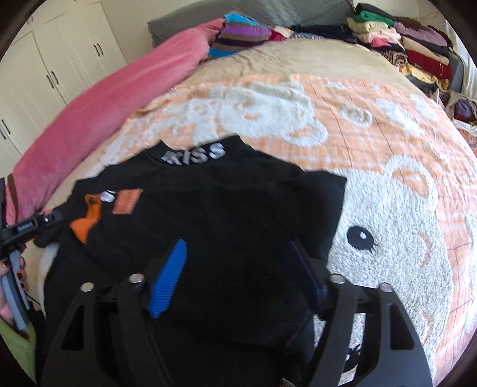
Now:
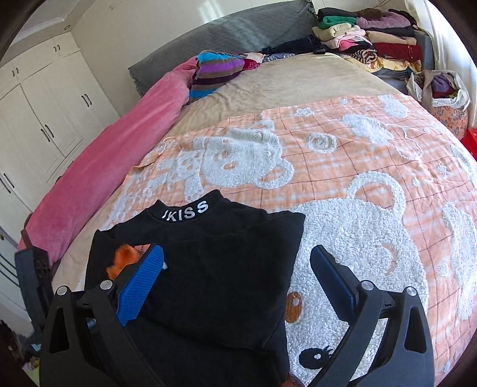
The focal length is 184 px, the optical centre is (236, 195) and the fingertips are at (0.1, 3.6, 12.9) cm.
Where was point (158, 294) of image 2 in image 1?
[141, 255]
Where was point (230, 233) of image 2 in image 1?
[251, 184]
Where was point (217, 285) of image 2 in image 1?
[228, 249]
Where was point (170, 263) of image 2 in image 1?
[164, 213]
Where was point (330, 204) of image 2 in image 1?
[368, 176]
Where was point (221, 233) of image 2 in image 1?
[239, 184]
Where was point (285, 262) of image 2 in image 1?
[325, 231]
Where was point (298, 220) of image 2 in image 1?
[340, 184]
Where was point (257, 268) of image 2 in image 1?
[287, 234]
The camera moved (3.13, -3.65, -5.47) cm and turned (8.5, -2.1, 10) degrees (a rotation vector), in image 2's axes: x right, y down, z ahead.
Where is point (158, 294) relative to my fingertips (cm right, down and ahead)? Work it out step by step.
In image 1: (141, 255)
Lens distortion: too large to triangulate
Depth by eye ≈ 21.5 cm
Right of the camera ≈ -11.1 cm
Down from the camera ≈ 13.9 cm
Offset = (right, down, depth) - fingertips = (-11.1, 13.9, 21.5) - (0.1, 3.6, 12.9) = (-11.2, 10.3, 8.6) cm
Between the fingers? no
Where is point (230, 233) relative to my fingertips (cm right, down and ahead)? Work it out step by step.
In image 1: (251, 184)
Lens distortion: small
Without the rotation = (251, 184) rotated by (-8.5, 2.1, -10) degrees = (258, 208)
Parallax in x = 258 - 230 = 28 px
Pixels from centre = 258 - 236 = 22 px
Depth = (focal length × move right - pixels from centre × move ahead) / parallax = (184 × 3.13 - 22 × (-5.47)) / 28 = (575.92 - (-120.34)) / 28 = 696.26 / 28 = 24.9 cm
Right of the camera = (x - centre x) × depth / focal length = (230 - 236) × 24.9 / 184 = -0.8 cm
Down from the camera = (y - centre y) × depth / focal length = (233 - 195) × 24.9 / 184 = 5.1 cm
Offset = (right, down, depth) - fingertips = (-0.8, 5.1, 24.9) - (0.1, 3.6, 12.9) = (-0.9, 1.5, 12.0) cm
Between the fingers? no
